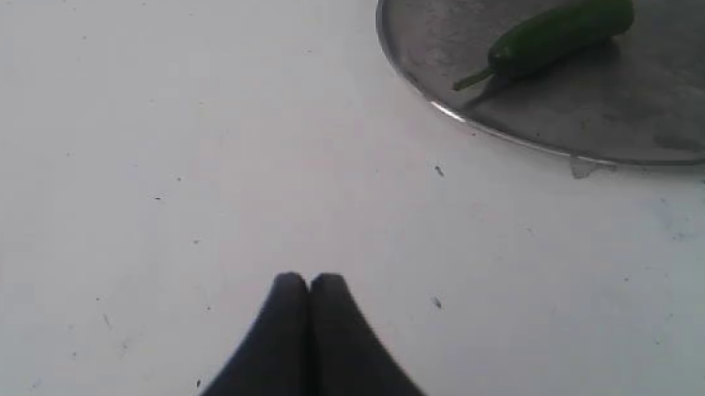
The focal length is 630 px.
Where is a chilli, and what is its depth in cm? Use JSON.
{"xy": [560, 34], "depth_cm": 34.5}
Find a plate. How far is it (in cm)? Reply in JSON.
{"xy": [431, 14], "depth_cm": 40.5}
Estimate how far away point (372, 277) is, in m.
0.266
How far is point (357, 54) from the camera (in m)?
0.391
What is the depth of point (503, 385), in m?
0.227
